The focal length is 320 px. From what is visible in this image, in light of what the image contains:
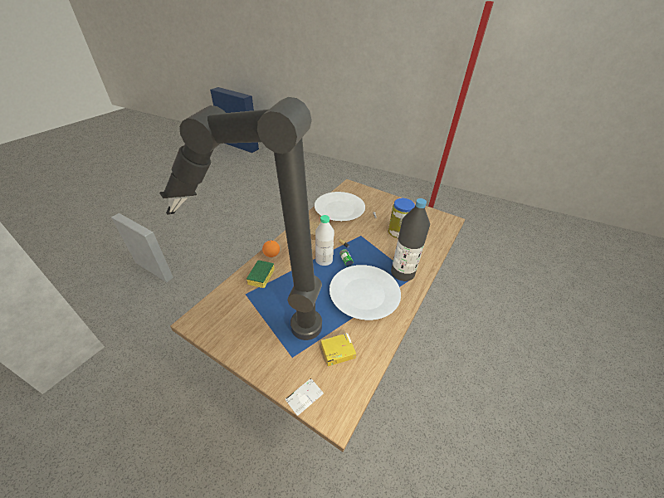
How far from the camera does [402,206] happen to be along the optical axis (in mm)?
1234

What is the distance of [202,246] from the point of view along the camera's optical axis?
2412mm

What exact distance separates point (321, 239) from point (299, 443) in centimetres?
98.6

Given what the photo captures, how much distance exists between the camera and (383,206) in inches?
58.71

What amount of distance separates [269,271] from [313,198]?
189.7 centimetres

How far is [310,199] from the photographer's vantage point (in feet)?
9.583

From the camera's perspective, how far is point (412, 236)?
1.007 meters

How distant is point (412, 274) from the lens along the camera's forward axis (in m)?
1.129

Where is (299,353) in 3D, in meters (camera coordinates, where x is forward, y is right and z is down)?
(0.923, -0.095, 0.300)

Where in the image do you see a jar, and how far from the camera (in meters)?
[397,215], 1.244 meters

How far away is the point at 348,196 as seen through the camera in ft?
4.967

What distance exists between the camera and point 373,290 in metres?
1.100

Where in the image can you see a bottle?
(411, 242)

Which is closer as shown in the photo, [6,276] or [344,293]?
[344,293]

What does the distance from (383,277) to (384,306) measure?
12.5 centimetres

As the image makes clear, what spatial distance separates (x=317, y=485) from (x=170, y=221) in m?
2.176

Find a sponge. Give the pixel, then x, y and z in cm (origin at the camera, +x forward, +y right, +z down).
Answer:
(261, 274), at (110.2, -24.4, 8.7)

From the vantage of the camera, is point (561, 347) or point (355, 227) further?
point (561, 347)

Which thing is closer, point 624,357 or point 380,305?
point 380,305

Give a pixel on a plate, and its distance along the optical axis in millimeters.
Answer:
[365,292], 1093 millimeters

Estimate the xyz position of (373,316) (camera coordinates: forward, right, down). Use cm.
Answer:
(100.5, 12.9, 21.3)
